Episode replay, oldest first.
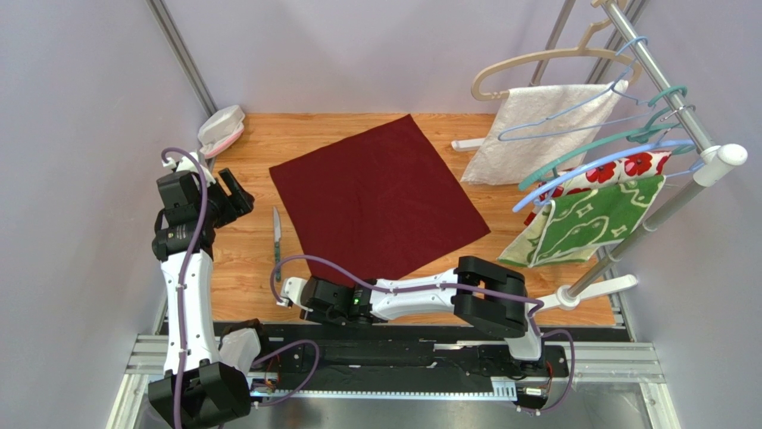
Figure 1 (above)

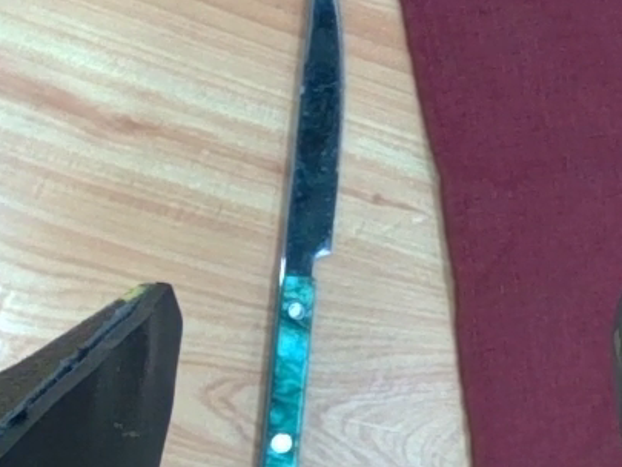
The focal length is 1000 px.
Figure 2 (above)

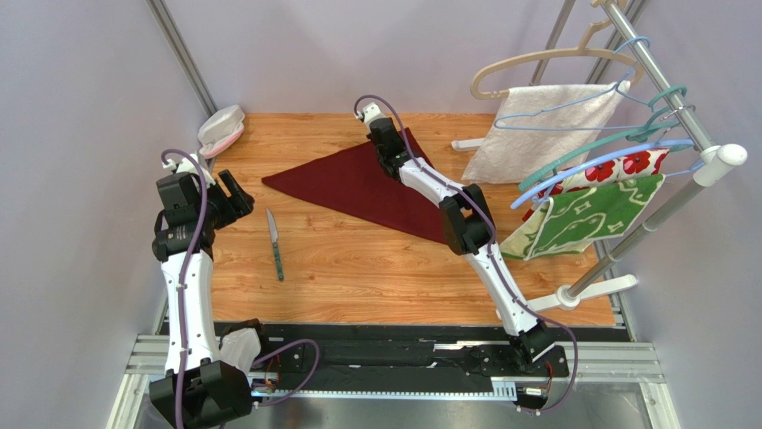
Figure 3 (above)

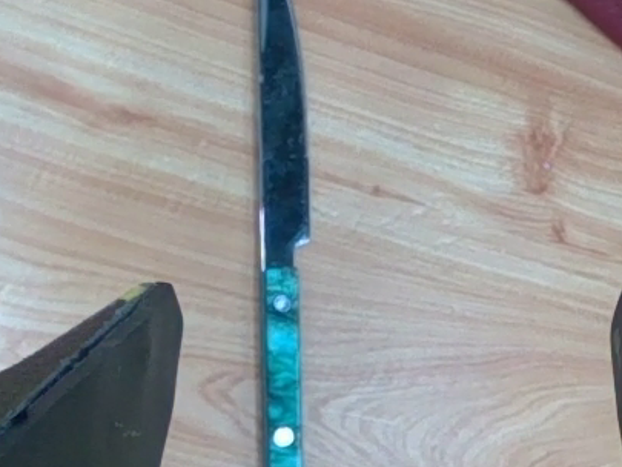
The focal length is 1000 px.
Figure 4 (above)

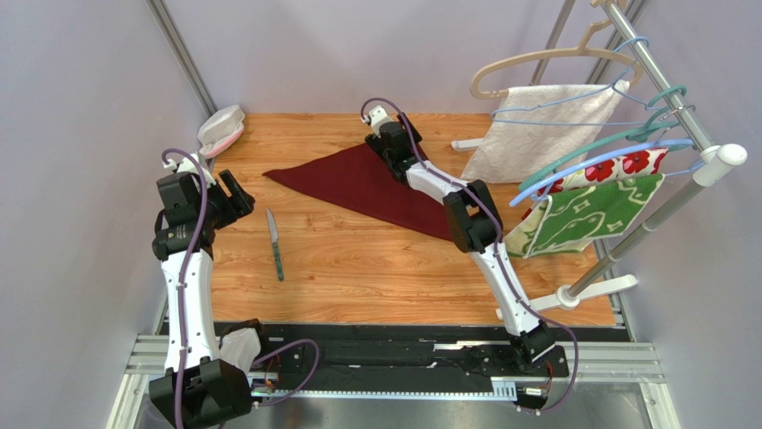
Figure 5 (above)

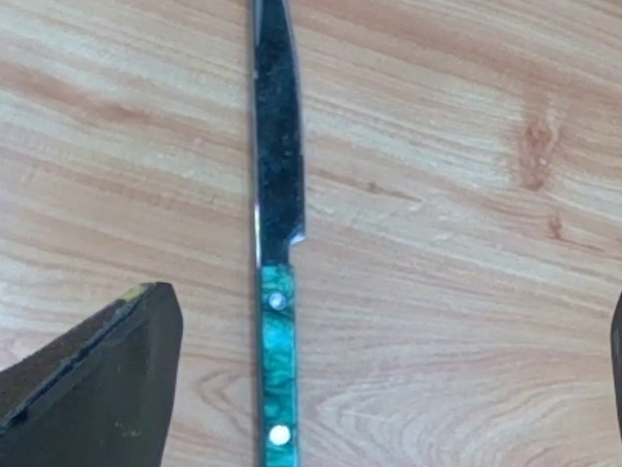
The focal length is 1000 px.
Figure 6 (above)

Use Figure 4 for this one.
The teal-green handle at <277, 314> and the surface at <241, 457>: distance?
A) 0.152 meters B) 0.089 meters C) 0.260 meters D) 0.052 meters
D
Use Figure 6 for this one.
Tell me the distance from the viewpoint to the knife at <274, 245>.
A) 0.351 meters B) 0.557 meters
A
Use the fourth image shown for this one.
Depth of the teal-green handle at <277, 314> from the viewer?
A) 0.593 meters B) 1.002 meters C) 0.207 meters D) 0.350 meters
D
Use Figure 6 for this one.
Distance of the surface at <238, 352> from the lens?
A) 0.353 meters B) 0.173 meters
A
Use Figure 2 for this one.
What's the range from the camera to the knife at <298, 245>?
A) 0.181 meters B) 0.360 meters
B
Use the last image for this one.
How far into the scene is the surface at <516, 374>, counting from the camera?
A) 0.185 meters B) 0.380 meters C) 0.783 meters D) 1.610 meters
B
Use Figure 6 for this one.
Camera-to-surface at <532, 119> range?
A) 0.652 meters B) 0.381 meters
B
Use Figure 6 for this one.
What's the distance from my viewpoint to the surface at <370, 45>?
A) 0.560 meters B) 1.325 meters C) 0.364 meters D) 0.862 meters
C
